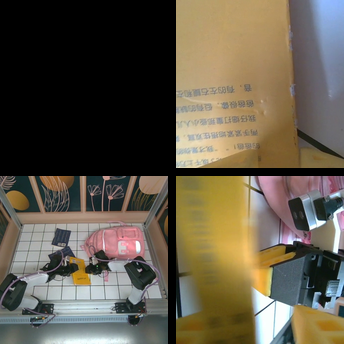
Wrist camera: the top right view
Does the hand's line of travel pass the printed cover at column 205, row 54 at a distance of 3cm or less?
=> No.
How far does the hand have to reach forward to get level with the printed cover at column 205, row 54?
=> Roughly 0.6cm ahead of the tips.
